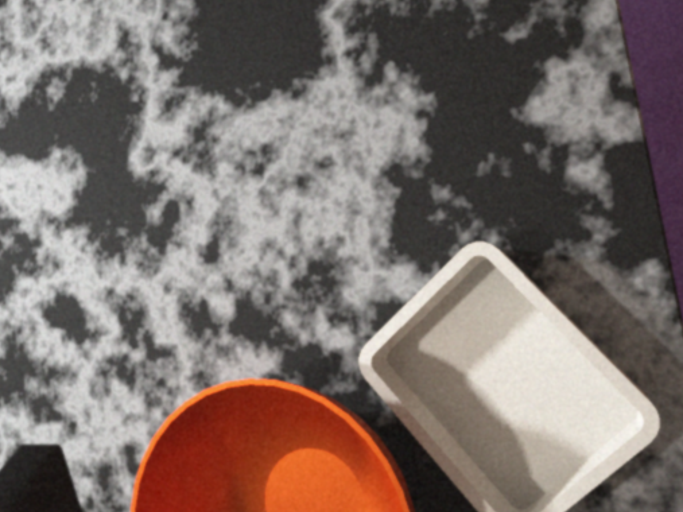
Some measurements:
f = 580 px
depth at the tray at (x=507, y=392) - 32.8 cm.
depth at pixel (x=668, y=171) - 97.1 cm.
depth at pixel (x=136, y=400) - 43.8 cm.
